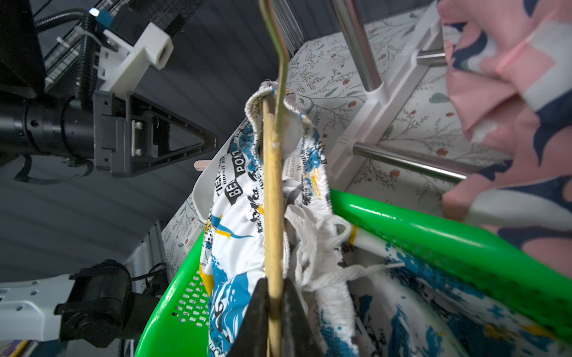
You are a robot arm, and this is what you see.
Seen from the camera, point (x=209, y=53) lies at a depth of 22.7 in.
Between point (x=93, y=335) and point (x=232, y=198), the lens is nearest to point (x=232, y=198).
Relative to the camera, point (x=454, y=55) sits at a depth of 6.8 in.
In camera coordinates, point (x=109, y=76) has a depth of 7.6 in.
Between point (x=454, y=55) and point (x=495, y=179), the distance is 4.1 in.
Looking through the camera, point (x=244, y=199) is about 7.8 in away.
